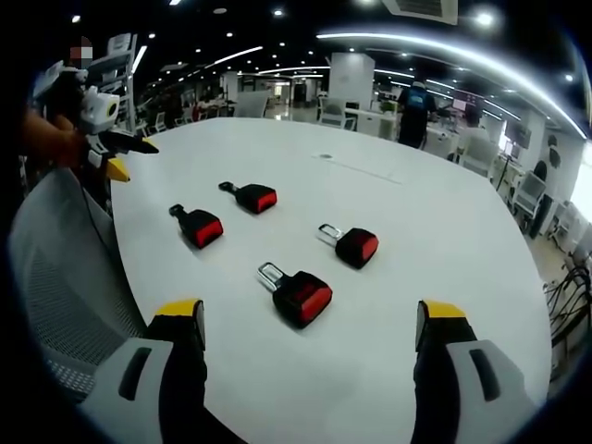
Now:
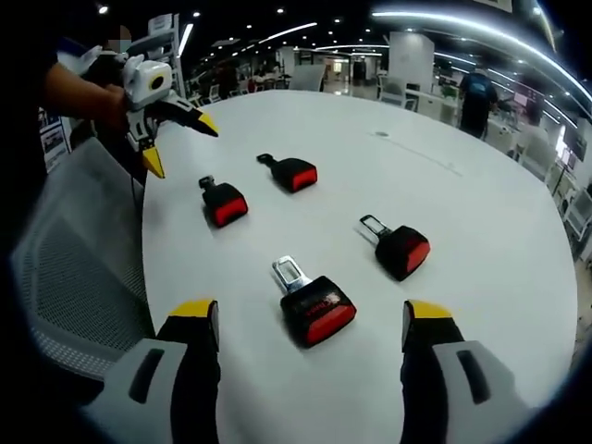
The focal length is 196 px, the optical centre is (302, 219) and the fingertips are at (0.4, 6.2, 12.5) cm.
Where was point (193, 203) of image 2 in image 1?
[169, 230]
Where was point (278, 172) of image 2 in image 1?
[242, 197]
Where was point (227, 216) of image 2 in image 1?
[206, 238]
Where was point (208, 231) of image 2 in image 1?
[190, 253]
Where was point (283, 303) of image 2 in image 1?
[275, 297]
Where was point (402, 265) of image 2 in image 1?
[359, 257]
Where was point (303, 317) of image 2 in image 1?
[294, 303]
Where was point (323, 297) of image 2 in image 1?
[305, 286]
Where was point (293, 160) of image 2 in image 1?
[254, 186]
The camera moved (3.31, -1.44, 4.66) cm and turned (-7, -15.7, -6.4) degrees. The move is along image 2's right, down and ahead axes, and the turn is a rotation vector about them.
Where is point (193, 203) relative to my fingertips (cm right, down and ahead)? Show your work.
In image 1: (169, 230)
Lens distortion: too large to triangulate
Depth ≈ 29.0 cm
Right of the camera ≈ -18.1 cm
Down from the camera ≈ -2.8 cm
Offset = (right, down, depth) − fingertips = (-18.1, -2.8, 29.0) − (0.4, 6.2, 12.5) = (-18.5, -9.0, 16.5) cm
Would the fingertips close on that exact spot? no
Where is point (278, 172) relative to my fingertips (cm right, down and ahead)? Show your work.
In image 1: (242, 197)
Lens distortion: too large to triangulate
Depth ≈ 29.5 cm
Right of the camera ≈ -3.6 cm
Down from the camera ≈ -7.3 cm
Offset = (right, down, depth) − fingertips = (-3.6, -7.3, 29.5) − (0.4, 6.2, 12.5) = (-4.0, -13.5, 17.0) cm
Would the fingertips close on that exact spot? no
